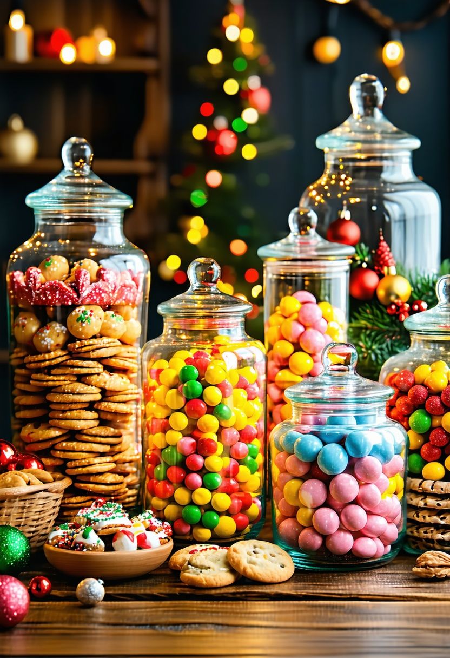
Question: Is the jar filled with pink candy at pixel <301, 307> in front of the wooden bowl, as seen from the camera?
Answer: nope

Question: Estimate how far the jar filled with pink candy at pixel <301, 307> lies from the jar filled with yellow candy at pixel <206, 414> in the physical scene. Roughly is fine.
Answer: 20cm

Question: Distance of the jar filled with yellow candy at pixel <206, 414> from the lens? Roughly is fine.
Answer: 132cm

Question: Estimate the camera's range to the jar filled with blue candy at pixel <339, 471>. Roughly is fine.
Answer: 124cm

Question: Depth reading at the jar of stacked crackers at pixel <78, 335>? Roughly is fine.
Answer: 136cm

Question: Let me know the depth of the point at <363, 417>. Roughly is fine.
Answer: 128cm

